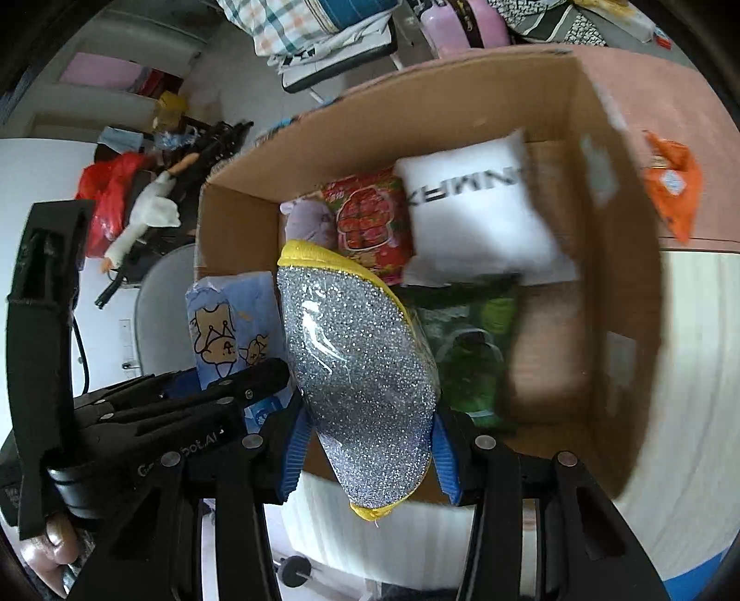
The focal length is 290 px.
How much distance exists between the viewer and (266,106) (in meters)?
1.387

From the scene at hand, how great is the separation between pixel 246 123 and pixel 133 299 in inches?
54.76

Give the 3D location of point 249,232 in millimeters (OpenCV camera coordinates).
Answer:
(-133, -91, 292)

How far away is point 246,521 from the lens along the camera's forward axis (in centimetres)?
4.7

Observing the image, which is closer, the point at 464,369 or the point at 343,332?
the point at 343,332

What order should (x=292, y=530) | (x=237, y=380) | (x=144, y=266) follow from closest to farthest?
(x=237, y=380), (x=292, y=530), (x=144, y=266)

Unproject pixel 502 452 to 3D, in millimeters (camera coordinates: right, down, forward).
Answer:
(40, 41, 70)

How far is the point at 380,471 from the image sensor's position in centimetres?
10.6

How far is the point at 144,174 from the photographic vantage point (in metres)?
1.156

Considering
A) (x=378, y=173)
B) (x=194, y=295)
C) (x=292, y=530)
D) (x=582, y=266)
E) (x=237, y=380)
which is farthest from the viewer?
(x=292, y=530)

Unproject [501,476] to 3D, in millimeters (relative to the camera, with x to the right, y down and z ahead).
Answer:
(35, 43, 60)

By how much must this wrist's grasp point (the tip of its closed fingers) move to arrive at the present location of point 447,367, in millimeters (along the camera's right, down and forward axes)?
(52, 0, 55)

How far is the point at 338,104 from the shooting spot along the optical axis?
0.160 m

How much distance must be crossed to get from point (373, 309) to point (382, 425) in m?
0.044

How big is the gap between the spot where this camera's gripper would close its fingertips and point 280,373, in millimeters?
56

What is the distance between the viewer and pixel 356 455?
106mm

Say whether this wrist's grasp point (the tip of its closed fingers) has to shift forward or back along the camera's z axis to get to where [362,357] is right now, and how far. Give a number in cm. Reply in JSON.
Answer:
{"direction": "back", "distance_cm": 3.1}

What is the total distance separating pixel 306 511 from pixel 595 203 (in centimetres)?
50.4

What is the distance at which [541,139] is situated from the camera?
0.588 feet

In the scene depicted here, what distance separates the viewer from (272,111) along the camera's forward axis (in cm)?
136.1

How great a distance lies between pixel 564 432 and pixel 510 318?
105 mm

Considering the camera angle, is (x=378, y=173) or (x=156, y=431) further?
(x=378, y=173)

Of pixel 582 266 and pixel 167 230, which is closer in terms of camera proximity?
pixel 582 266

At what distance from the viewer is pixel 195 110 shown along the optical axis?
6.412 feet

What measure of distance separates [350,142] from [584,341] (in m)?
0.253

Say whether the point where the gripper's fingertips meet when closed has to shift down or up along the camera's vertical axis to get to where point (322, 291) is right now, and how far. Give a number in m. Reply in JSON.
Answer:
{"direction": "up", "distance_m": 0.044}

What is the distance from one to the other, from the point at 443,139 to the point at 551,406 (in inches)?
9.51
